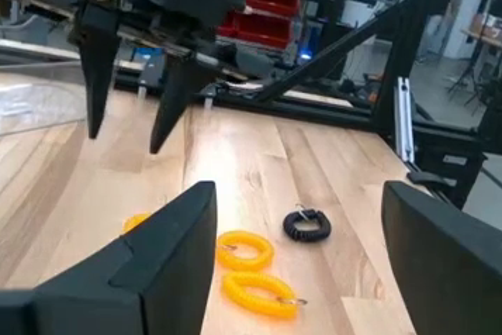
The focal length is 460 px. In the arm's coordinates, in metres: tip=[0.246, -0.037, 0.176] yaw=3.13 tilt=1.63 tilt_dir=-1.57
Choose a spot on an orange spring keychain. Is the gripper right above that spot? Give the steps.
Orange spring keychain: pixel (236, 238)
Going straight down, the gripper lands: below the image
Error right in the image ≈ 0.008 m
Error up in the image ≈ 0.274 m
Image right, in the arm's axes = (cos(yaw), sin(yaw)) = (cos(3.13), sin(3.13)) = (-1.000, 0.012)
Image up, in the arm's axes = (-sin(yaw), cos(yaw)) = (-0.012, -1.000)
Move = error right * image right + error up * image up = 0.008 * (-1.000, 0.012) + 0.274 * (-0.012, -1.000) = (-0.011, -0.274) m
Goal = tip + move = (0.246, -0.037) + (-0.011, -0.274) = (0.235, -0.311) m
Length of the move = sqrt((-0.011)^2 + (-0.274)^2) = 0.274 m
Lined up (within 0.02 m)? 0.274 >= 0.02, so no
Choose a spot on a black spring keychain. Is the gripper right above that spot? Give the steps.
Black spring keychain: pixel (305, 214)
Going straight down, the gripper lands: below the image
Error right in the image ≈ 0.076 m
Error up in the image ≈ 0.333 m
Image right, in the arm's axes = (cos(yaw), sin(yaw)) = (cos(3.13), sin(3.13)) = (-1.000, 0.012)
Image up, in the arm's axes = (-sin(yaw), cos(yaw)) = (-0.012, -1.000)
Move = error right * image right + error up * image up = 0.076 * (-1.000, 0.012) + 0.333 * (-0.012, -1.000) = (-0.080, -0.332) m
Goal = tip + move = (0.246, -0.037) + (-0.080, -0.332) = (0.166, -0.369) m
Length of the move = sqrt((-0.080)^2 + (-0.332)^2) = 0.342 m
Lined up (within 0.02 m)? 0.342 >= 0.02, so no
